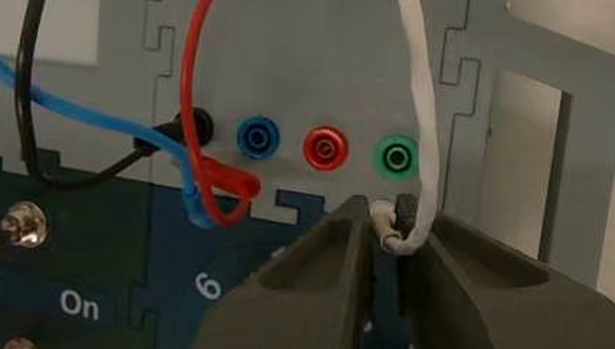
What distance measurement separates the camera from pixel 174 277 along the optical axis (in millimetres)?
218

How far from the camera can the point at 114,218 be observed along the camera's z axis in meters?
0.22

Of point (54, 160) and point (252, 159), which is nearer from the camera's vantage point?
point (252, 159)

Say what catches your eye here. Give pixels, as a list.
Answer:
- white wire (415, 69)

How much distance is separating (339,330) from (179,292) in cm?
15.0

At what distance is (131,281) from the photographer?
22.4 cm

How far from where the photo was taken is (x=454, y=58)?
0.17 meters

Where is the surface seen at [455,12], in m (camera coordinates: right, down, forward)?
(0.043, -0.047, 0.172)

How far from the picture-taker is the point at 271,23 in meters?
0.19

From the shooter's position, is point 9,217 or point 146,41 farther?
point 9,217

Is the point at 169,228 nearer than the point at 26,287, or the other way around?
the point at 169,228

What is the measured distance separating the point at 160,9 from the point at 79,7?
32 millimetres

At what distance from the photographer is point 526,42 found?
0.17 meters

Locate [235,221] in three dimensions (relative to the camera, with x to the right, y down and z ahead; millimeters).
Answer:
(-23, 15, 204)

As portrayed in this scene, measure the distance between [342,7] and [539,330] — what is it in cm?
12.8

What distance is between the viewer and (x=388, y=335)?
198 millimetres

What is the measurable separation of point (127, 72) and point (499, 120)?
0.478 ft

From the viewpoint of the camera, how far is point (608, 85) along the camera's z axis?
0.16m
